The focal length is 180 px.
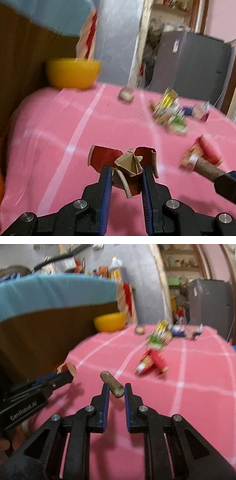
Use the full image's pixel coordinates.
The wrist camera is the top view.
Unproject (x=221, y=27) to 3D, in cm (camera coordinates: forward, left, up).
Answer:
(136.1, -101.9, 91.4)

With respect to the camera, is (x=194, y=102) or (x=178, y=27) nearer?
(x=194, y=102)

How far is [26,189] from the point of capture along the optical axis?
14.5 centimetres

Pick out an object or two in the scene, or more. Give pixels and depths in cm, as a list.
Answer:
- crushed red paper cup (123,163): 12.2 cm
- pink checked cloth (55,133): 20.7 cm
- yellow bowl (73,73): 35.8 cm
- grey fridge (189,61): 121.0 cm

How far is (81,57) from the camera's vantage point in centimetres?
59.3

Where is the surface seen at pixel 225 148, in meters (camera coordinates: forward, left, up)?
(0.259, -0.186, -0.050)

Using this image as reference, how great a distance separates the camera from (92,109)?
0.996ft

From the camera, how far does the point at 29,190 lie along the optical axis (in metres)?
0.141

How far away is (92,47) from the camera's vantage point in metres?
0.664

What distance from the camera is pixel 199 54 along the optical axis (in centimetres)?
119.1

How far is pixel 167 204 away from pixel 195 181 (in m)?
0.134

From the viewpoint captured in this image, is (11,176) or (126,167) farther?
(11,176)

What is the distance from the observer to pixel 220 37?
140.0 cm

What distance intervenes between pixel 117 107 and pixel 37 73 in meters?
0.178

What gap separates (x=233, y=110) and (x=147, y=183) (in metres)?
1.178

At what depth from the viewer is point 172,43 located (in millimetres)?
1314

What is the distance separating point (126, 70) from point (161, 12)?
1557 millimetres

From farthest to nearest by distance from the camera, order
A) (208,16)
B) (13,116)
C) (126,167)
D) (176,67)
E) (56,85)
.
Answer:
1. (208,16)
2. (176,67)
3. (56,85)
4. (13,116)
5. (126,167)
